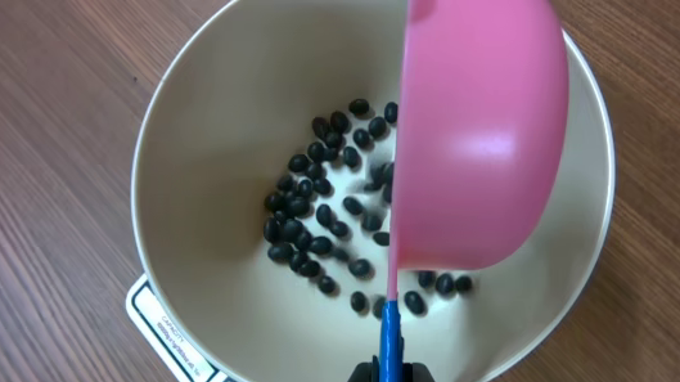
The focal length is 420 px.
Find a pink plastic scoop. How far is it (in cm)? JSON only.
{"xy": [483, 89], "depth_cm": 8.5}
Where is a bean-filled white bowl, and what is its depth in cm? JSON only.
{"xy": [287, 57], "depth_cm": 18.4}
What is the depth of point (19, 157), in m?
0.284
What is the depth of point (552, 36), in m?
0.085
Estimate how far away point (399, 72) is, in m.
0.200
